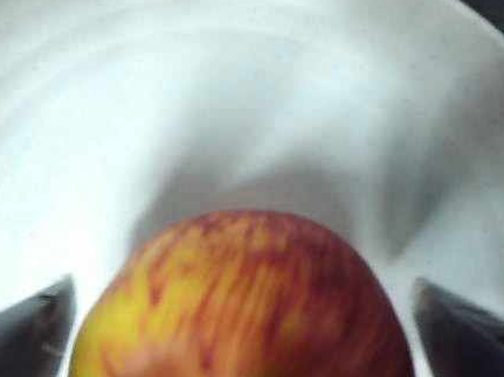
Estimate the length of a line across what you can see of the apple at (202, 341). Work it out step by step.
Real span ≈ 5.9 cm
Endpoints: (76, 341), (406, 341)
Span in pixels = 406 − 76 = 330 px
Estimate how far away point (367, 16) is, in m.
0.118
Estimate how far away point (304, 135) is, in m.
0.140
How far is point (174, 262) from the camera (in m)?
0.092
